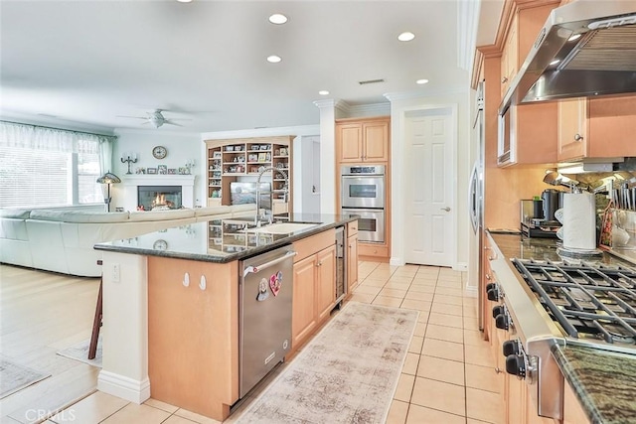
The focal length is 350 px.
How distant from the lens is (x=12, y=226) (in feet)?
16.3

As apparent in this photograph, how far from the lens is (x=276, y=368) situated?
2229mm

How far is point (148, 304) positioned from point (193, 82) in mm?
3582

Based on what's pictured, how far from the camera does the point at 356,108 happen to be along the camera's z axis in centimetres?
601

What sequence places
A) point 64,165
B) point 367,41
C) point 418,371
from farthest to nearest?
point 64,165 → point 367,41 → point 418,371

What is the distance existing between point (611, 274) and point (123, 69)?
4.78 m

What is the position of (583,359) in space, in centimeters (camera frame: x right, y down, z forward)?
(51, 28, 66)

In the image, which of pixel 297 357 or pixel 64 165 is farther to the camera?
pixel 64 165

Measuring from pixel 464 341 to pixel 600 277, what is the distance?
5.23 ft

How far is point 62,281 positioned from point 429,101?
17.8 ft

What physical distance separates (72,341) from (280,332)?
176 cm

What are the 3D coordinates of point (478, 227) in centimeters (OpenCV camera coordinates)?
(132, 13, 285)

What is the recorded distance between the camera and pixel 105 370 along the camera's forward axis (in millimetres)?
1979

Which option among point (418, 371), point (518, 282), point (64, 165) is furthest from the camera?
point (64, 165)

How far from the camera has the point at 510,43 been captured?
7.55 ft

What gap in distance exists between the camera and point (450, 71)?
4188 millimetres

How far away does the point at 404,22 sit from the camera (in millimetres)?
2943

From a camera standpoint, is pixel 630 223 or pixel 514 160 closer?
pixel 630 223

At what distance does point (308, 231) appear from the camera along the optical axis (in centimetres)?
250

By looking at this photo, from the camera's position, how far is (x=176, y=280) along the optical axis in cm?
182

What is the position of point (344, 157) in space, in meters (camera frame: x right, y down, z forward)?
(0.43, -0.89, 5.63)

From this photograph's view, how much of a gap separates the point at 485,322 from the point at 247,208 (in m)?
4.51
